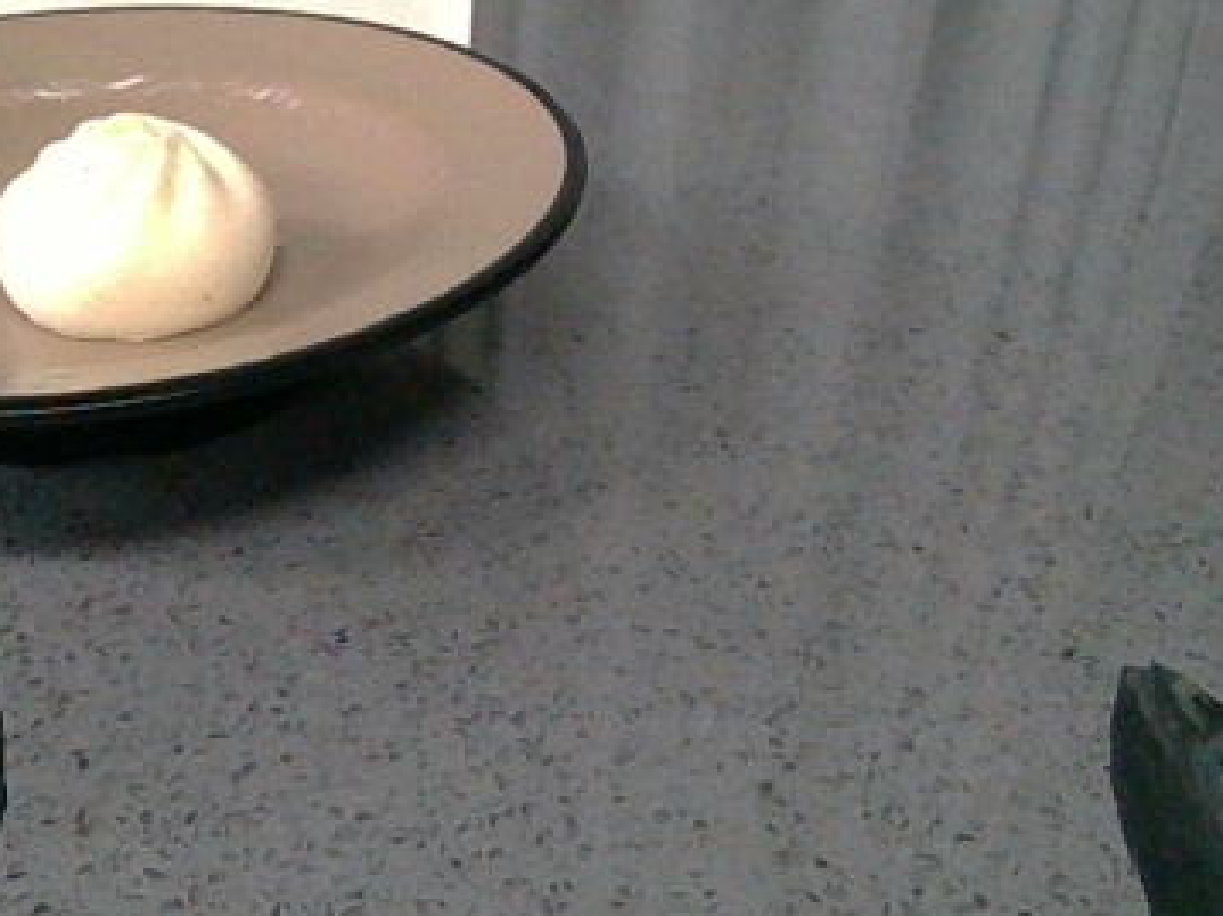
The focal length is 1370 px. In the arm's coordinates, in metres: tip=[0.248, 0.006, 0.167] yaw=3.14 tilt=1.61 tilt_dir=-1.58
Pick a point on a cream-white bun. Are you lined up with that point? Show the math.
Cream-white bun: pixel (134, 230)
Where the gripper would land if lowered vertically: below the picture
Error right in the picture ≈ -0.065 m
Error up in the picture ≈ 0.178 m
Picture right, in the arm's axes = (cos(yaw), sin(yaw)) = (cos(3.14), sin(3.14)) = (-1.000, 0.002)
Picture up, in the arm's axes = (-sin(yaw), cos(yaw)) = (-0.002, -1.000)
Move = error right × picture right + error up × picture up = -0.065 × (-1.000, 0.002) + 0.178 × (-0.002, -1.000) = (0.065, -0.178) m
Target = tip + move = (0.248, 0.006) + (0.065, -0.178) = (0.313, -0.172) m
Distance to move = √(0.065² + (-0.178)²) = 0.189 m
Lined up (within 0.02 m)? 0.189 ≥ 0.02, so no
